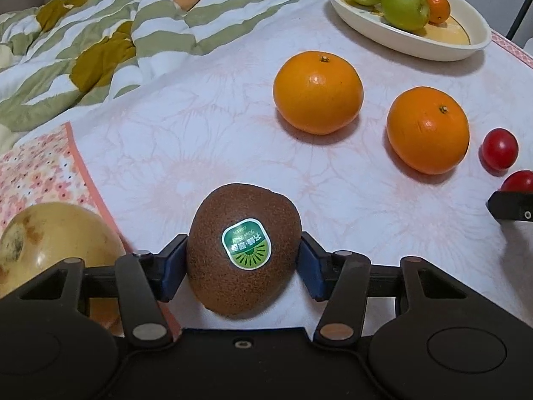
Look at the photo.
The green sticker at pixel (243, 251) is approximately 0.018 m in width.
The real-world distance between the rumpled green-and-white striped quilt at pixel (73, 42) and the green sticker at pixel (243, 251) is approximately 0.764 m.
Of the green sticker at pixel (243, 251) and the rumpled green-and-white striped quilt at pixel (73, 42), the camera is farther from the rumpled green-and-white striped quilt.
